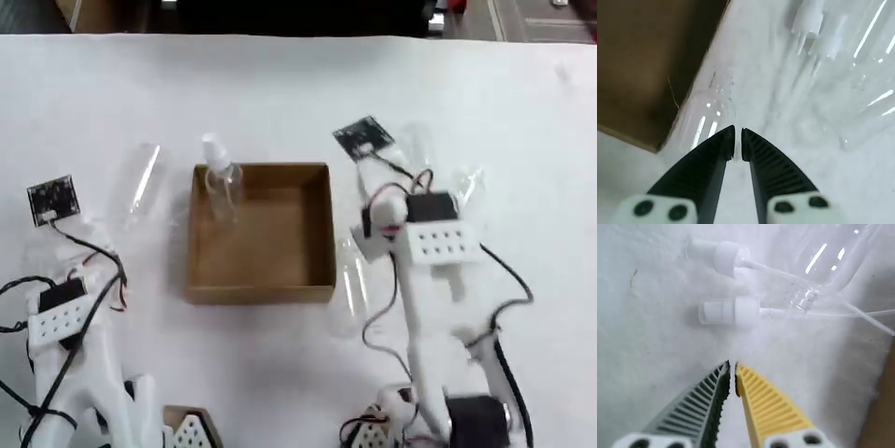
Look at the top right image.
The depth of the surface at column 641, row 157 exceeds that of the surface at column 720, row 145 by 83 millimetres.
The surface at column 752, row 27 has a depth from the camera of 186 millimetres.
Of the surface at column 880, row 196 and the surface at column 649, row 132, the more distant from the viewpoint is the surface at column 880, row 196.
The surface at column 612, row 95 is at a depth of 187 millimetres.
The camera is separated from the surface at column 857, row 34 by 194 millimetres.
